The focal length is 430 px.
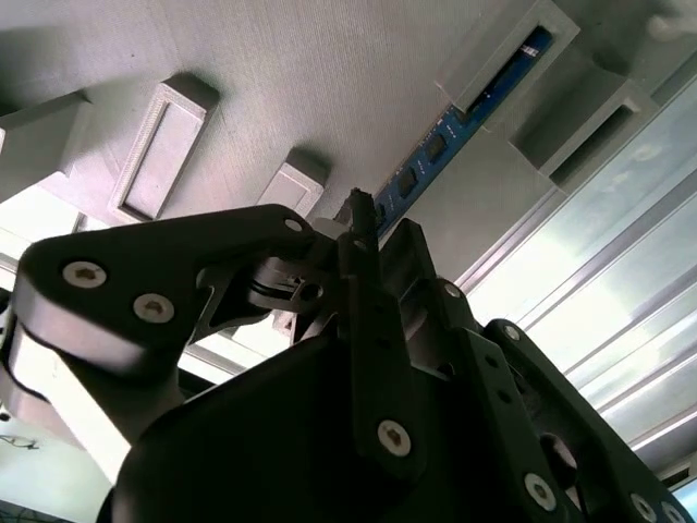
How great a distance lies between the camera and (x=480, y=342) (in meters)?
0.101

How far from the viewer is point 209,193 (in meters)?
0.171

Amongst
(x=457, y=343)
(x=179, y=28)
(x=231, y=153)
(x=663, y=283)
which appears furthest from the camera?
(x=663, y=283)

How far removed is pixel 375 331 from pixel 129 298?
47 millimetres

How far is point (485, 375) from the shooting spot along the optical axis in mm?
90

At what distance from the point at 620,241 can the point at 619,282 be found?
0.022 metres

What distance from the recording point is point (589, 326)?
0.208m

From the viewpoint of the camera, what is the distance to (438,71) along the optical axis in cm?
14.4

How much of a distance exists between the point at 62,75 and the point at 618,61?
0.620ft

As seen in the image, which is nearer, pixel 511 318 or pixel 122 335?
pixel 122 335

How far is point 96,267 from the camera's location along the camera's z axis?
76mm

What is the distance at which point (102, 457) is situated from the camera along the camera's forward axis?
6.6 centimetres

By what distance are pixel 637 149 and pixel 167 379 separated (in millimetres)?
176

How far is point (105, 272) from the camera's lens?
2.98 inches

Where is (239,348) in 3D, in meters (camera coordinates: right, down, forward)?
(-0.057, 0.047, 0.227)

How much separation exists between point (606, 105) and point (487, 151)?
42mm

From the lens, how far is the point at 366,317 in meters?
0.092

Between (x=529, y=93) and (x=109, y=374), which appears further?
(x=529, y=93)

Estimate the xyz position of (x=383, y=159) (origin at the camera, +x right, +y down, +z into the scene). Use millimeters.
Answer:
(14, -37, 162)

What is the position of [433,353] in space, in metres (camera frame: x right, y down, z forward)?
(0.022, 0.024, 0.109)

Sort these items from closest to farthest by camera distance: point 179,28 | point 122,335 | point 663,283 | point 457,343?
point 122,335, point 457,343, point 179,28, point 663,283

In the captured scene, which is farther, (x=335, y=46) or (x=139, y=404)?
(x=335, y=46)

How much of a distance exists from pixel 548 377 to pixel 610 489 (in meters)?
0.030
